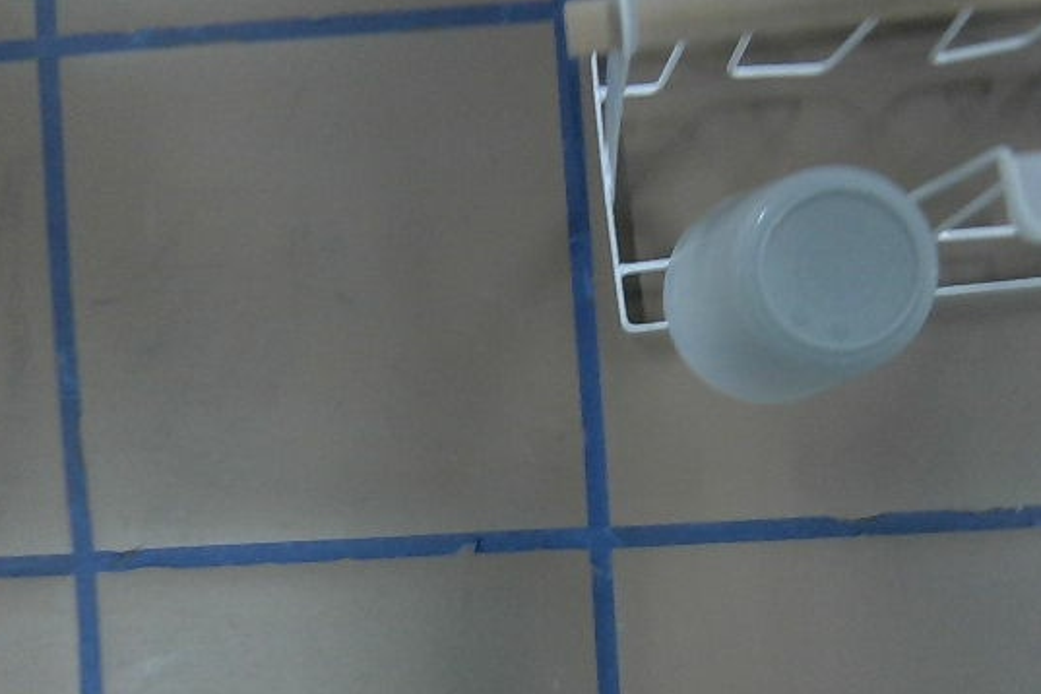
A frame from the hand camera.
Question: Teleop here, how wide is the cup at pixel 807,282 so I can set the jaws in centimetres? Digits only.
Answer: 6.0

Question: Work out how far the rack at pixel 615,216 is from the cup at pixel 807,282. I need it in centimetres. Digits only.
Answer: 16.9

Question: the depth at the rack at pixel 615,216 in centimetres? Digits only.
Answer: 40.5

